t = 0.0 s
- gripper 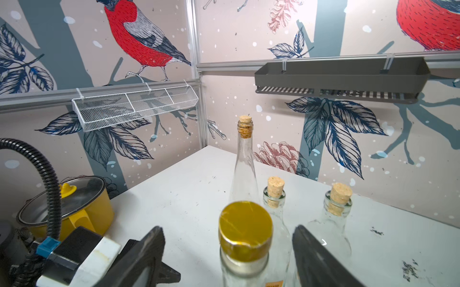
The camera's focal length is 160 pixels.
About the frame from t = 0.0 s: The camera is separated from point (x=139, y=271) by 71 mm.
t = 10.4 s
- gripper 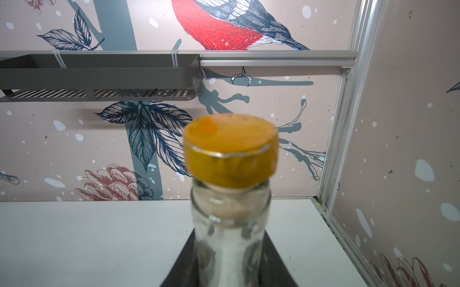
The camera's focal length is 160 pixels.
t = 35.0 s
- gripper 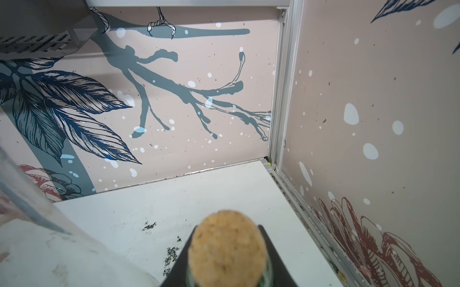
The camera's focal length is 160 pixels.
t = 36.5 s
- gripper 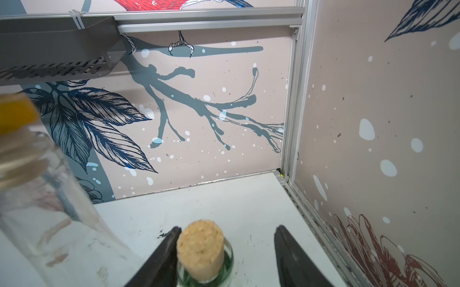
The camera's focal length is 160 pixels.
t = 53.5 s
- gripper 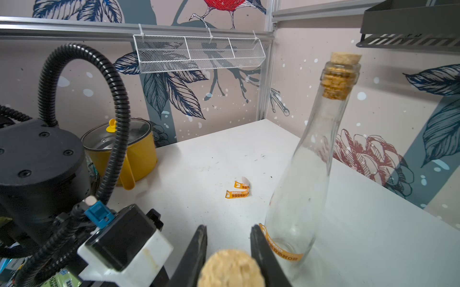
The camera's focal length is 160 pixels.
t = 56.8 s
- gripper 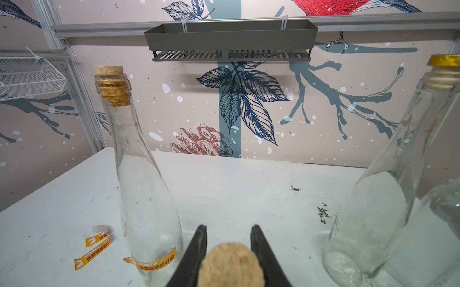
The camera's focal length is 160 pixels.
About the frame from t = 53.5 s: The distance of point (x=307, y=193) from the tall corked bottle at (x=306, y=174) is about 23 mm.
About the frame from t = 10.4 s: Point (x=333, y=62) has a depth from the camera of 407 mm.
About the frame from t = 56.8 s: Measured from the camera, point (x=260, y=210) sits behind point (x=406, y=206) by 218 mm.
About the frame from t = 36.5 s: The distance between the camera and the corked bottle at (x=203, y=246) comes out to 76 mm.
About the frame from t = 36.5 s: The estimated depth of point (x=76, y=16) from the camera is 287 mm.
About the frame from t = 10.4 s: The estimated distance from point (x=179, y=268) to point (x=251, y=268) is 26 mm.
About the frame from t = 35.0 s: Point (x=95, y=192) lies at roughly 484 mm from the camera.
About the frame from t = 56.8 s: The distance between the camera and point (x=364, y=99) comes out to 519 mm.
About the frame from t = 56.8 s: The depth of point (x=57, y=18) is 540 mm.
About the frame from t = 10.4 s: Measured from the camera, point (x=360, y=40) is 397 mm away.
